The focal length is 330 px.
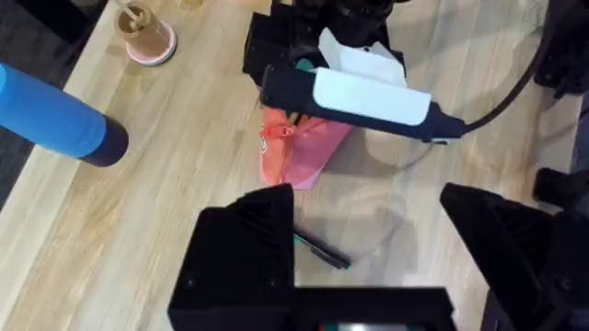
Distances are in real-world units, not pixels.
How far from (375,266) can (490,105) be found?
286 millimetres

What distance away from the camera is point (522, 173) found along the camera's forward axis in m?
0.46

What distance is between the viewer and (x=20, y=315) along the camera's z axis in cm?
47.1

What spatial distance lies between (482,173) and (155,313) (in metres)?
0.49

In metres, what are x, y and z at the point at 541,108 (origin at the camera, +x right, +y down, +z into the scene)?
(0.357, -0.087, 0.479)

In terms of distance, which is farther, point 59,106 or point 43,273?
point 43,273

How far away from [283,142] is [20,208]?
1.392 feet

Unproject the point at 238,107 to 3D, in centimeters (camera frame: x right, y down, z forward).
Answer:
(-8.2, -9.5, 51.6)

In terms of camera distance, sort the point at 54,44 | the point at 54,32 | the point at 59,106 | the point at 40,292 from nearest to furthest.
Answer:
the point at 59,106
the point at 40,292
the point at 54,32
the point at 54,44

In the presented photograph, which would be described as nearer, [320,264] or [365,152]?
[320,264]

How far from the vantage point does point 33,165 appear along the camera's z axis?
0.52 m

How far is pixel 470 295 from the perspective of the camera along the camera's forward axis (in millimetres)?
431

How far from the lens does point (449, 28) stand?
1.701 feet

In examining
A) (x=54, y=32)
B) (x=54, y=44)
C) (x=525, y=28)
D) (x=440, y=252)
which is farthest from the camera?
(x=54, y=44)

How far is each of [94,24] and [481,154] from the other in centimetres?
163.6

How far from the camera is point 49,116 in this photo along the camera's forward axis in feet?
1.27

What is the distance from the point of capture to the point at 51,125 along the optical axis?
39.3 cm

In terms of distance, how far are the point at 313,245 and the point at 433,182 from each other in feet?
0.62

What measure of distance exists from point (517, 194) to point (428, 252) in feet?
0.48

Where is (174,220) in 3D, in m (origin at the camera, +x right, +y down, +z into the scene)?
(-0.169, 0.074, 0.484)

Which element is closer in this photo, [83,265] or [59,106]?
[59,106]

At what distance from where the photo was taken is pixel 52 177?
0.52 metres

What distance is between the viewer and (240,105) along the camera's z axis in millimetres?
517
